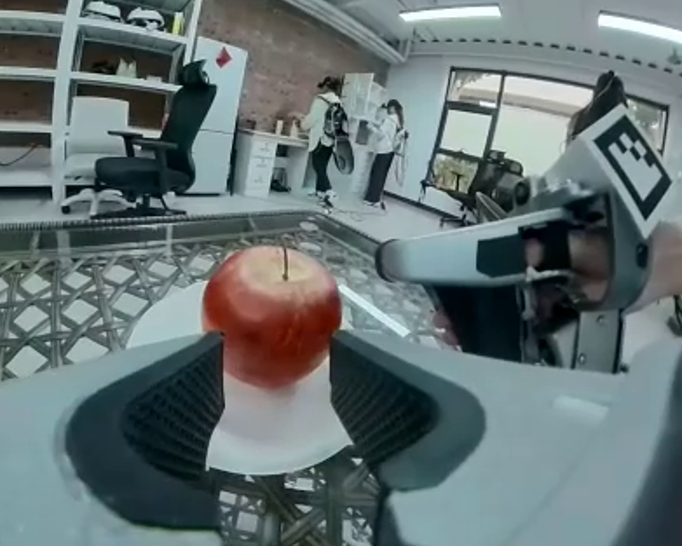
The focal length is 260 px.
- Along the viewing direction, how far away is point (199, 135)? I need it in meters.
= 1.90
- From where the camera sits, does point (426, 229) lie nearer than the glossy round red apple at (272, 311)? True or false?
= false
